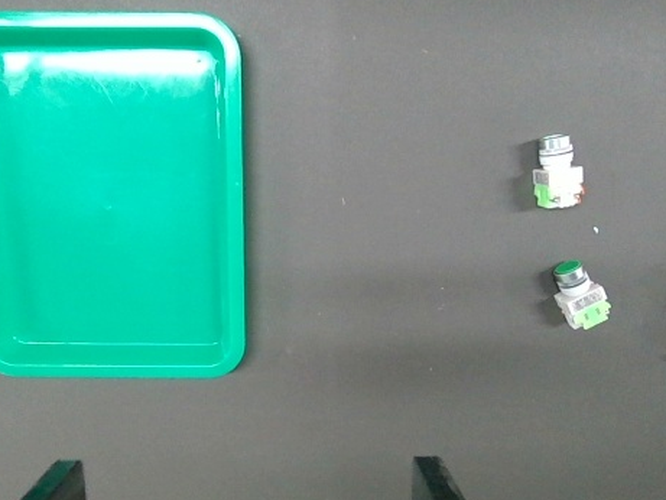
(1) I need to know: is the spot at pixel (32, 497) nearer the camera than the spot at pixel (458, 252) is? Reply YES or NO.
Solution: YES.
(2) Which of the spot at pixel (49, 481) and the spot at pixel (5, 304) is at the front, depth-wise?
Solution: spot at pixel (49, 481)
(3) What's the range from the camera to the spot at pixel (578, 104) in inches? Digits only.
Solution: 21.4
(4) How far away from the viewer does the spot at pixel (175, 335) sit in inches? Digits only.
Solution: 21.8
